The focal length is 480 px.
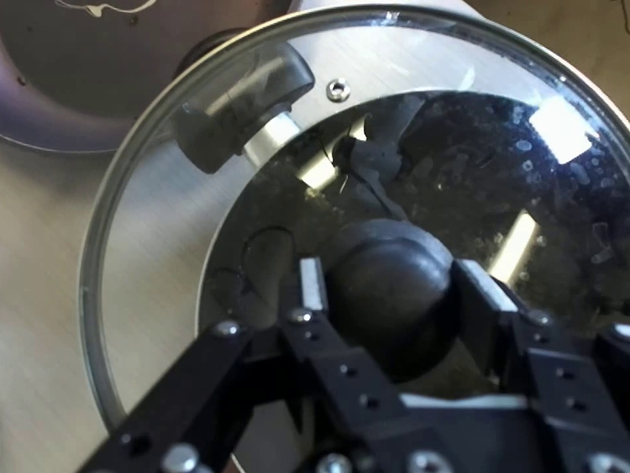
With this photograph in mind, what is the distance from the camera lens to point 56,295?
36.7cm

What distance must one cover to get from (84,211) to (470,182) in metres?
0.296

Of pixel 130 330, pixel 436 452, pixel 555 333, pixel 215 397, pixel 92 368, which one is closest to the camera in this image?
pixel 436 452

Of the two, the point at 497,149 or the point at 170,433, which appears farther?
the point at 497,149

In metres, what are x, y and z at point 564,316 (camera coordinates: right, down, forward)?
(0.101, 0.032, 0.199)

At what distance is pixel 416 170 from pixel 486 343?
0.274 ft

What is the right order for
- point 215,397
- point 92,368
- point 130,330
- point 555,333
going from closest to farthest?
point 215,397, point 555,333, point 92,368, point 130,330

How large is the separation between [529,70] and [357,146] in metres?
0.078

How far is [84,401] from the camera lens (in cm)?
36.1

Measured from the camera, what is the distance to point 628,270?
0.659 feet

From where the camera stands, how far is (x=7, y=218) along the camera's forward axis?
0.375 metres

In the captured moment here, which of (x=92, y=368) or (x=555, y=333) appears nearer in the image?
(x=555, y=333)

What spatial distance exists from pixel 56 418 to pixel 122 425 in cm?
33.7

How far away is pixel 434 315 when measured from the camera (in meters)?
0.150

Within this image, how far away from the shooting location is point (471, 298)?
15.2 centimetres

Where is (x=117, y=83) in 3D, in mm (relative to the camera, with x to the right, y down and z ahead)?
(-154, -120, 371)

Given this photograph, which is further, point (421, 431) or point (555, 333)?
point (555, 333)

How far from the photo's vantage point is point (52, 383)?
0.364 metres

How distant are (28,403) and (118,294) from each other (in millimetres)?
111

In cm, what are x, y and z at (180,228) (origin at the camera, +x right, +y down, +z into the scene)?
(-10.2, -0.6, 36.0)

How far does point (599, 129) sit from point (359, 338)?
13.7 centimetres

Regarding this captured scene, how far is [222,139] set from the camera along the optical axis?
23.0 cm

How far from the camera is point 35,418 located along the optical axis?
364 millimetres
